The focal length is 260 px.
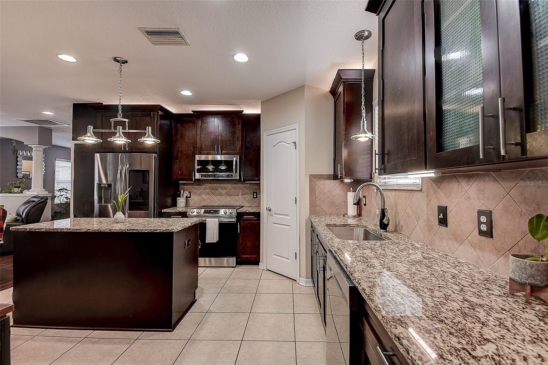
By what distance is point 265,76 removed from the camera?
126 inches

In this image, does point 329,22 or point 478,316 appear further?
point 329,22

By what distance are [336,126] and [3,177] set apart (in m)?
8.89

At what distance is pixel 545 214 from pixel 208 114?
451cm

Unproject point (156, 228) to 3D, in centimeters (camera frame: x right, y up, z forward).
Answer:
(-104, -41, 230)

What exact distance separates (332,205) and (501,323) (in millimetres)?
2802

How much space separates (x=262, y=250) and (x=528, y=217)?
11.4 feet

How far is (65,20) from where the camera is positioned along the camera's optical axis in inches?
83.5

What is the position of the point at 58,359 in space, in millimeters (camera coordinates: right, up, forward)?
(-1595, -1312, 1929)

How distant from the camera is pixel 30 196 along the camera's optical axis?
19.9 feet

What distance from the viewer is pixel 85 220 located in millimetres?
2832

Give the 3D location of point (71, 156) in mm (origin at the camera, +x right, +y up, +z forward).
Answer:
(-3335, 424, 4293)

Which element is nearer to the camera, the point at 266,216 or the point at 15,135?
the point at 266,216

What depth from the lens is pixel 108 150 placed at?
428 cm

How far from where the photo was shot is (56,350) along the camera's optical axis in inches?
80.4

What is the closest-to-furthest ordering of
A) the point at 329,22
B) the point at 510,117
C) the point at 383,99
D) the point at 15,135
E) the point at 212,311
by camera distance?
the point at 510,117, the point at 383,99, the point at 329,22, the point at 212,311, the point at 15,135

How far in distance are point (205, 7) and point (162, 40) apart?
0.66 metres

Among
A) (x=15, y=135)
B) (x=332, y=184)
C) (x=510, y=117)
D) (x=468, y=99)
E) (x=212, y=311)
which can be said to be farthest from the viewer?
(x=15, y=135)

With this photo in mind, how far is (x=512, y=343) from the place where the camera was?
0.63 m

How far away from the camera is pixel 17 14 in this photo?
80.4 inches

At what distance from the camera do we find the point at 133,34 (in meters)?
2.31

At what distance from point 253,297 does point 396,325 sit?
2549mm

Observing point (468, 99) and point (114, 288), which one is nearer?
point (468, 99)
